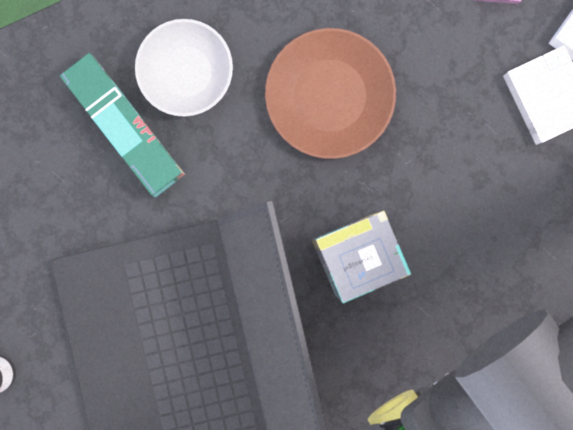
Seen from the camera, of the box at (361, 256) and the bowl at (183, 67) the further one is the bowl.
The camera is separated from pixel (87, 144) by 1.3 m.
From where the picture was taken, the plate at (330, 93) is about 1.3 m away.
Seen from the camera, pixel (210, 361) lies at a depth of 1.3 m.
